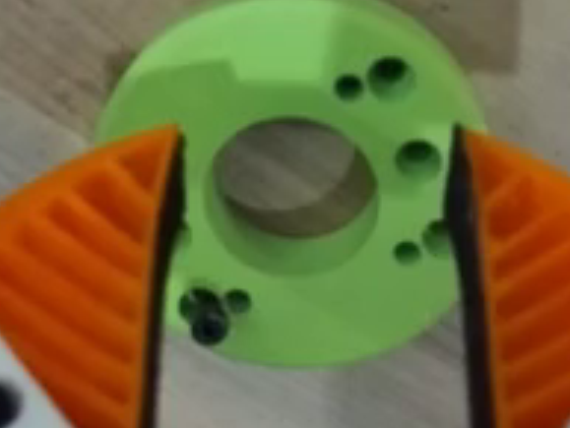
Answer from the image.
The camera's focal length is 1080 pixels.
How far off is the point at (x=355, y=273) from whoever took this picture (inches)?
9.5 inches.
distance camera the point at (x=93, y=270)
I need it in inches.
5.7 inches.
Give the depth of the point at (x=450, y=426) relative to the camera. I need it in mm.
287 millimetres.
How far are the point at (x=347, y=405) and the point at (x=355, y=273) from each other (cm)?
5.7 centimetres.
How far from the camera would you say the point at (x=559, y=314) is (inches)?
5.4 inches.
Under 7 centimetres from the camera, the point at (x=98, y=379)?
No.
